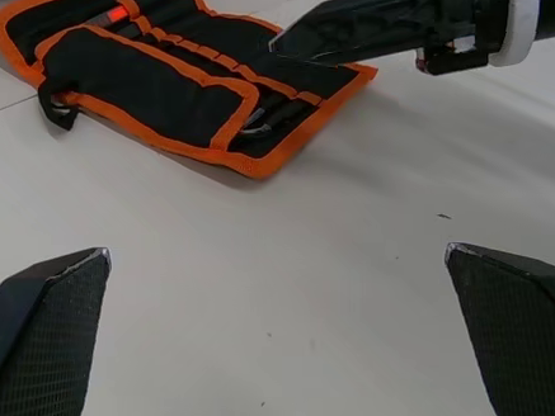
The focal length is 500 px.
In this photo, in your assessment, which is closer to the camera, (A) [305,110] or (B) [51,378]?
(B) [51,378]

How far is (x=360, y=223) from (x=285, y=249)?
46 mm

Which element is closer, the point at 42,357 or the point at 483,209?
the point at 42,357

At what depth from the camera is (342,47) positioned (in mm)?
254

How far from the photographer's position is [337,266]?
0.237 meters

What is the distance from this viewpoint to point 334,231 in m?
0.256

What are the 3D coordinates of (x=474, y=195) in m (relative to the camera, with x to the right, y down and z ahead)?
(0.113, -0.007, 0.297)

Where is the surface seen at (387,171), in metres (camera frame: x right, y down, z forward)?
(0.064, -0.021, 0.300)

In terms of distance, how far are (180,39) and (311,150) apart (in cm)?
13.4

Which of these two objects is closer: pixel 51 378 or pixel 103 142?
pixel 51 378

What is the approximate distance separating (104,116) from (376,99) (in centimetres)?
18.6

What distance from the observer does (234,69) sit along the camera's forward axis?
0.337m

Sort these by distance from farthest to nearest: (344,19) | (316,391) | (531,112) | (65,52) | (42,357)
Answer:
(531,112) → (65,52) → (344,19) → (316,391) → (42,357)

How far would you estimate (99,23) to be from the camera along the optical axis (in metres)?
0.334

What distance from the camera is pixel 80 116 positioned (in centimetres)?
29.1

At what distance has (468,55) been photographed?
0.850ft

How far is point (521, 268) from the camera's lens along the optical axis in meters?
0.084

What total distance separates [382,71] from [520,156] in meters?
0.117

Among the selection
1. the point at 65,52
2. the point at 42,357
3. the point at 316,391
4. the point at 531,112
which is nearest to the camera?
the point at 42,357

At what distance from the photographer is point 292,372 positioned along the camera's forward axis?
0.194m

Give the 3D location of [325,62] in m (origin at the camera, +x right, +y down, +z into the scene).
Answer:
(0.024, -0.075, 0.261)

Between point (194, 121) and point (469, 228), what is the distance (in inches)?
6.37

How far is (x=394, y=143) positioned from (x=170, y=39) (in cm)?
17.2
